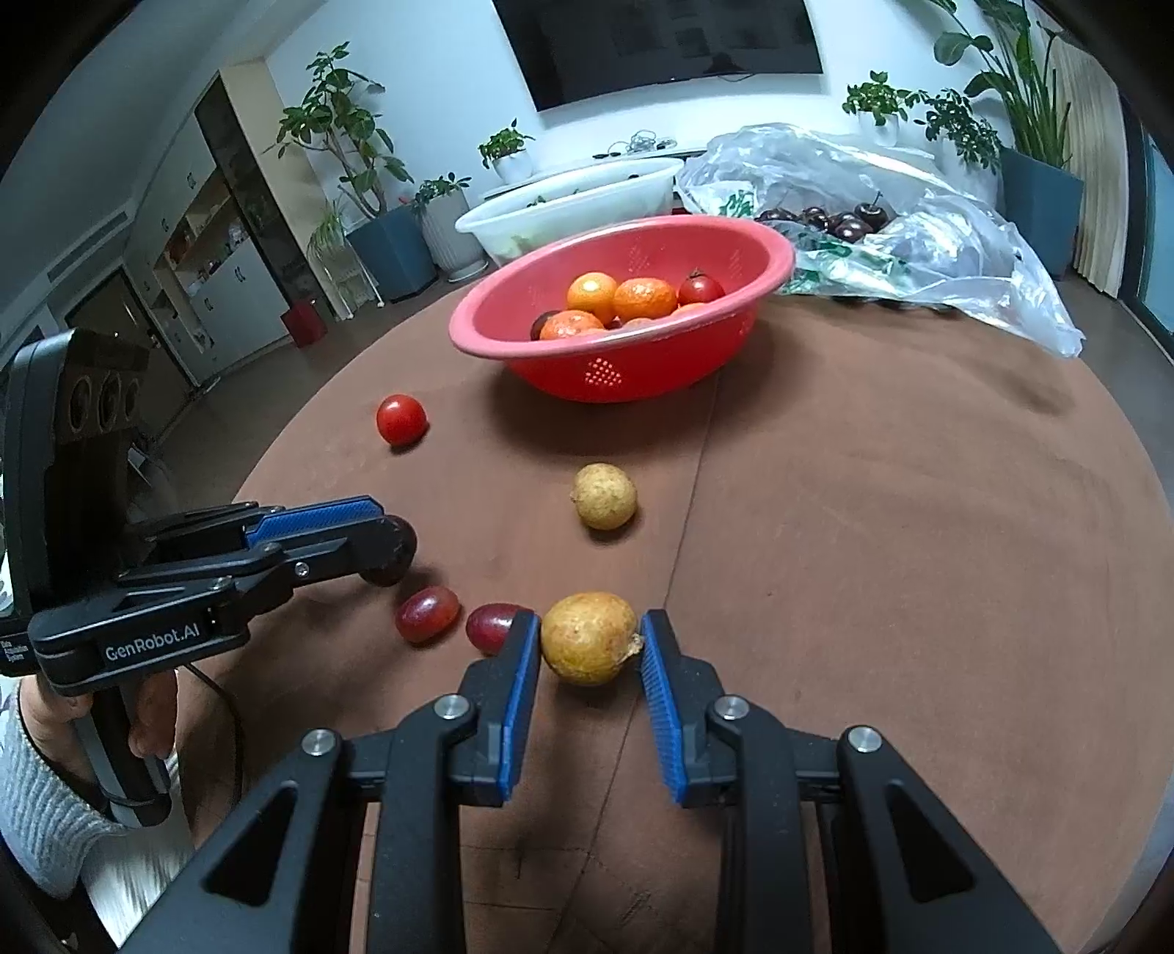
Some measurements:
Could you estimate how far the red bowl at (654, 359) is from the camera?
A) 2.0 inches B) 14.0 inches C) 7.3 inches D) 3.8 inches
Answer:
C
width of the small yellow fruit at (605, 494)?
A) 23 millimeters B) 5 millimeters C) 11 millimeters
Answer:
A
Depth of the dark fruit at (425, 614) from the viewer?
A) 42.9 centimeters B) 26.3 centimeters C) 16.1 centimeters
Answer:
C
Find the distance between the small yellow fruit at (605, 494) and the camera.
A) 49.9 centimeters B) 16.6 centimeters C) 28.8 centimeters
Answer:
B
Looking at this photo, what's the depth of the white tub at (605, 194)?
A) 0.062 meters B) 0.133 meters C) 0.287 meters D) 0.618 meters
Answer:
C
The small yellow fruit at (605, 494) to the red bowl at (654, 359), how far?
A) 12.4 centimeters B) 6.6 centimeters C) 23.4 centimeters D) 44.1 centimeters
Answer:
B
